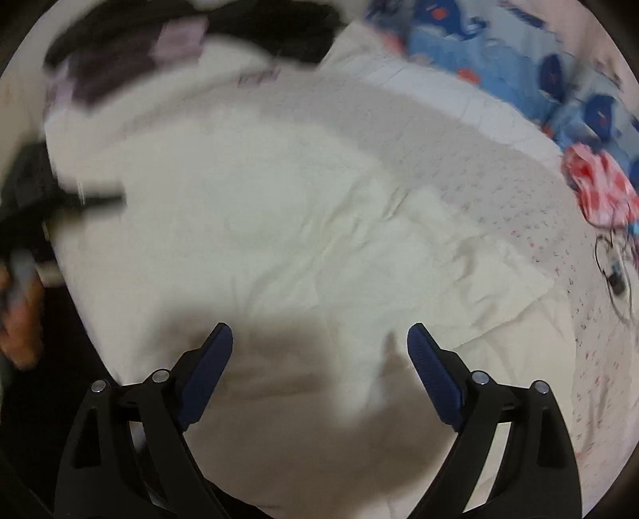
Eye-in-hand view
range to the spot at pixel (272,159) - 11.0 in
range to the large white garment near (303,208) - 9.7 in
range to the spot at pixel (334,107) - 15.6 in
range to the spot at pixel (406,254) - 9.0 in
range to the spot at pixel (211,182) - 9.9 in
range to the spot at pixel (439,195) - 11.4 in
